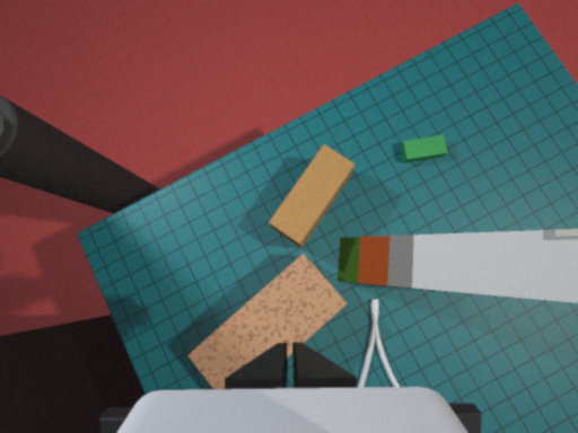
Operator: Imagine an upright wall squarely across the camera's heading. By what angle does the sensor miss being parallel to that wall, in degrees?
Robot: Around 81°.
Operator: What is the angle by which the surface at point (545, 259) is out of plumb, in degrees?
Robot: Around 40°.
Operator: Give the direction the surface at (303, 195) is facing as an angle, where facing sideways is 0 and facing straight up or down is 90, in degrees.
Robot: Around 90°.
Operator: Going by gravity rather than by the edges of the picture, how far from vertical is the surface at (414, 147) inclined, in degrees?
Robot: Around 90°.
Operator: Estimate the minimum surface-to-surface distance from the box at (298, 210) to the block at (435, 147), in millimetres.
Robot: Around 62 mm.
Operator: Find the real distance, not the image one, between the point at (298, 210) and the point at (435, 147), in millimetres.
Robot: Around 167 mm.
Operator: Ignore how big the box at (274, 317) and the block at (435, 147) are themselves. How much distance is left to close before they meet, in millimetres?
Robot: Around 149 mm.
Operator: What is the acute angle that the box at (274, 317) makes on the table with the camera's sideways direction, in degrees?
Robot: Around 41°.
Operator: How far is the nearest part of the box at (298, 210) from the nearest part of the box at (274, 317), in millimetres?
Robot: Around 8 mm.
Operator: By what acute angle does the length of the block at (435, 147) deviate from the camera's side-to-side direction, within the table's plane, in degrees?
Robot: Around 8°.
